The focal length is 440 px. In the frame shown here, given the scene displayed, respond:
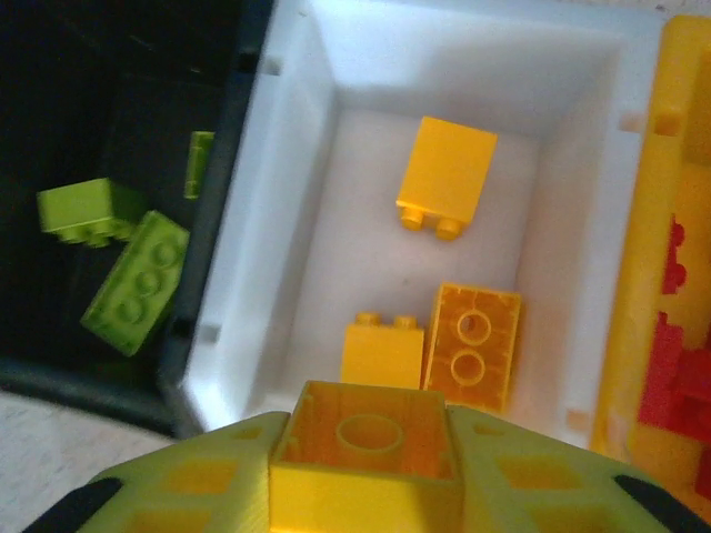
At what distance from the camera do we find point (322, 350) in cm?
20.8

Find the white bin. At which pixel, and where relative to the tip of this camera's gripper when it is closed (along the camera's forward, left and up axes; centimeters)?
[272,222], offset (6.2, 3.1, 5.2)

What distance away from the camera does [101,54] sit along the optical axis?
212 millimetres

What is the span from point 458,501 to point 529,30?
0.135 m

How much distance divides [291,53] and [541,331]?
0.415 feet

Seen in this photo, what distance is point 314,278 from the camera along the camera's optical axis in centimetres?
21.1

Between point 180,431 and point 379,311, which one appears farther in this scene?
point 379,311

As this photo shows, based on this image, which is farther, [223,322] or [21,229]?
[21,229]

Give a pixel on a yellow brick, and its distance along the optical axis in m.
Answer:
[361, 439], 0.086 m

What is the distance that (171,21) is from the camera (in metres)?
0.173

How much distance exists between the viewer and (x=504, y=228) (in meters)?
0.201

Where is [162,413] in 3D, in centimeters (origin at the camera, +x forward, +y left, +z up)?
(17.4, 7.8, -5.8)

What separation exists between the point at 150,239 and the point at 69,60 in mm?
88

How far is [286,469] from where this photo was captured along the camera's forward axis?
71 millimetres

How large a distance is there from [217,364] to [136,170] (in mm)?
141

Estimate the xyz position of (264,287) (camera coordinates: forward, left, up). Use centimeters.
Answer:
(16.1, 3.4, -0.6)

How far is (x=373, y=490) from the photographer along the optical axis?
0.070 meters

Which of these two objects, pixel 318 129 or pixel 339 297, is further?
pixel 339 297

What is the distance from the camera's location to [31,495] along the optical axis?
22.1 centimetres
